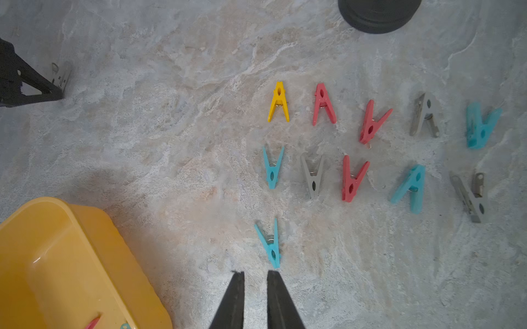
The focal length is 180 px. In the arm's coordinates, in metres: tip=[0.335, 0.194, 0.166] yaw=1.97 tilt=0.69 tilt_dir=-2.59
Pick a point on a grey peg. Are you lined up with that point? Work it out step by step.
Grey peg: pixel (429, 107)
Going straight down, the gripper lands at: (270, 243)
Offset right in the image: about 0.208 m
Offset up in the image: about 0.161 m
Image right, in the arm's axes = (cos(yaw), sin(yaw)) = (cos(1.97), sin(1.97)) = (-0.389, 0.921)
Image up, in the arm's axes = (-sin(yaw), cos(yaw)) = (-0.921, -0.389)
Move = offset right * image right + offset up * image up = 0.208 * (-0.389, 0.921) + 0.161 * (-0.921, -0.389) = (-0.229, 0.129) m
Goal = tip + move = (0.335, 0.194) + (-0.229, 0.129) = (0.106, 0.323) m
Distance to move = sqrt((-0.229)^2 + 0.129^2) = 0.263 m
Lined up (within 0.02 m)? 0.263 >= 0.02, so no
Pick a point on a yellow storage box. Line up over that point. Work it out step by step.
Yellow storage box: pixel (72, 275)
Going straight down, the gripper lands at: (270, 243)
Offset right in the image: about -0.283 m
Offset up in the image: about -0.049 m
Image right, in the arm's axes = (cos(yaw), sin(yaw)) = (cos(1.97), sin(1.97)) = (-0.389, 0.921)
Image up, in the arm's axes = (-sin(yaw), cos(yaw)) = (-0.921, -0.389)
Move = offset right * image right + offset up * image up = -0.283 * (-0.389, 0.921) + (-0.049) * (-0.921, -0.389) = (0.155, -0.242) m
Goal = tip + move = (0.335, 0.194) + (0.155, -0.242) = (0.490, -0.048) m
Distance to move = sqrt(0.155^2 + (-0.242)^2) = 0.287 m
Lined up before moving (within 0.02 m)? 0.287 >= 0.02, so no
